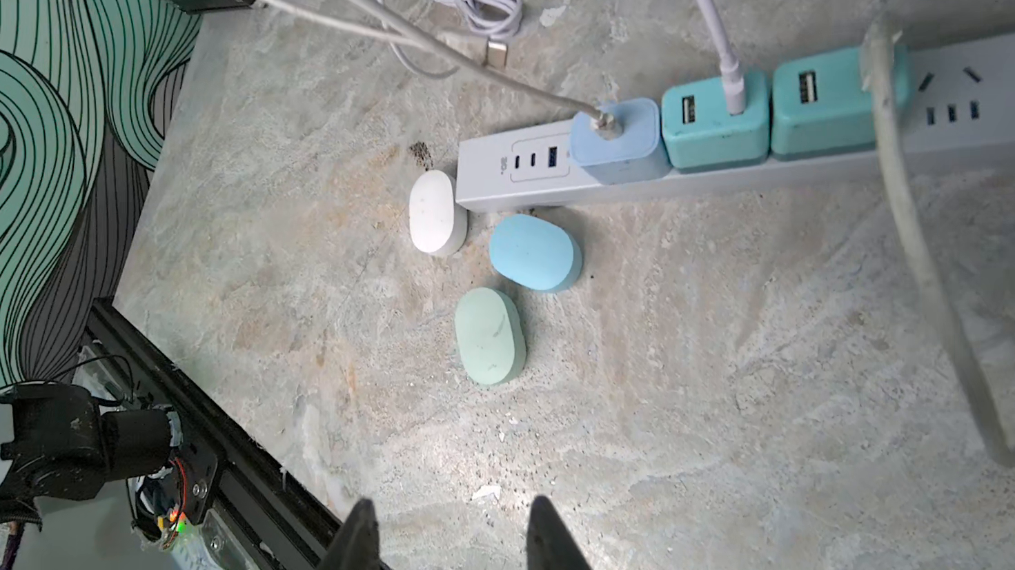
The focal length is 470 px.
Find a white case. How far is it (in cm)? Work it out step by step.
Position in the image: (437, 209)
Edge pixels: (438, 170), (438, 256)
Apparent span = 256 - 170 = 86 px
Physical span ≈ 5.9 cm
Distance from the camera = focal length × physical span / apparent span = 470 × 5.9 / 86 = 32.2 cm
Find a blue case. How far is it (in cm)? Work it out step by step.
Position in the image: (534, 253)
Edge pixels: (491, 235), (580, 273)
Apparent span = √((580 - 491)² + (273 - 235)²) = 97 px
Physical span ≈ 6.1 cm
Distance from the camera = focal length × physical span / apparent span = 470 × 6.1 / 97 = 29.6 cm
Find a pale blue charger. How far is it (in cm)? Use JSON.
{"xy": [615, 150], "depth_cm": 22.5}
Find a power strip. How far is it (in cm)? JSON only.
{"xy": [699, 185], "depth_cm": 25.4}
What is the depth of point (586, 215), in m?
0.302
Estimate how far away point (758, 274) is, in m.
0.247
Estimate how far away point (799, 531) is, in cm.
22.0
